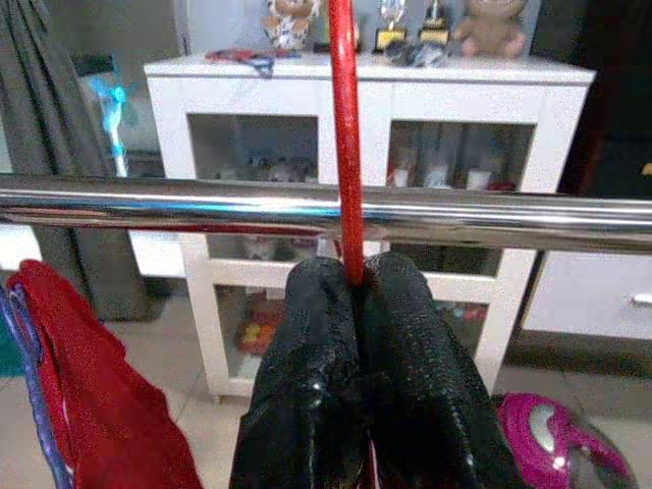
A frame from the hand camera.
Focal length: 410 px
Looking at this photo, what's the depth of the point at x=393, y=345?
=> The point at x=393, y=345 sits about 0.066 m away.
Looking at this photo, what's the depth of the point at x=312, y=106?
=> The point at x=312, y=106 sits about 0.696 m away.
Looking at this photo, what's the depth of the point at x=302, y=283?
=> The point at x=302, y=283 sits about 0.082 m away.
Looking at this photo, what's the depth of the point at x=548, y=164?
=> The point at x=548, y=164 sits about 0.706 m away.
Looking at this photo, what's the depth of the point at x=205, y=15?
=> The point at x=205, y=15 sits about 0.904 m away.
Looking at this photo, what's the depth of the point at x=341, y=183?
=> The point at x=341, y=183 sits about 0.076 m away.
